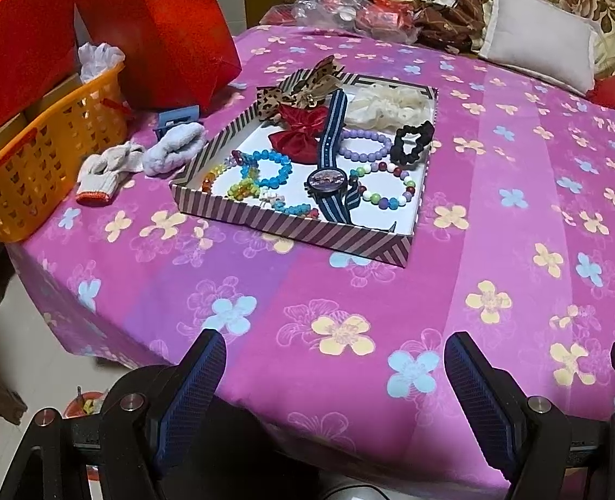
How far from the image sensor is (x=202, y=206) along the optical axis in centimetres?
29.7

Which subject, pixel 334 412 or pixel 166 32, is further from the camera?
pixel 166 32

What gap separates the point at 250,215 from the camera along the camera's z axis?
28.0 centimetres

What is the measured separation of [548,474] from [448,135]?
1.434 feet

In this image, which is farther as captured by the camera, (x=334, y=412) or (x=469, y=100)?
(x=469, y=100)

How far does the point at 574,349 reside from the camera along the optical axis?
197mm

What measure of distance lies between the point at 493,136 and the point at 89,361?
1.027 meters

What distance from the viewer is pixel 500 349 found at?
20.8 centimetres

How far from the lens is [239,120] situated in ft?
1.255

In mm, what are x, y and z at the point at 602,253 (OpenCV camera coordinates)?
(319, 3, 258)

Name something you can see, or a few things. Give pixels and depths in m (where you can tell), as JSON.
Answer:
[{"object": "leopard bow", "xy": [274, 99], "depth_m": 0.405}, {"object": "blue striped watch", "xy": [331, 153], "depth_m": 0.347}, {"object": "orange basket", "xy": [36, 164]}, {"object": "black scrunchie", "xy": [412, 143]}, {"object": "striped shallow box", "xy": [296, 230], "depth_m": 0.275}, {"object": "red pouch", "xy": [300, 132], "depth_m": 0.376}]

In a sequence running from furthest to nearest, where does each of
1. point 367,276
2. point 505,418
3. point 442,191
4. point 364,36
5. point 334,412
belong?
point 364,36 > point 442,191 > point 367,276 > point 334,412 > point 505,418

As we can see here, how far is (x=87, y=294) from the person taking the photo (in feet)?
0.855

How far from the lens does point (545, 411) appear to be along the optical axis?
2.44 inches

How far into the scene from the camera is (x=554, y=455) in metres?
0.048

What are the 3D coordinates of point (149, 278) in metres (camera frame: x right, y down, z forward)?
(-0.139, 0.024, 0.269)

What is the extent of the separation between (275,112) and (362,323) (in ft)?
1.009

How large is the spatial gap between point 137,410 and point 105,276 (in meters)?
0.250
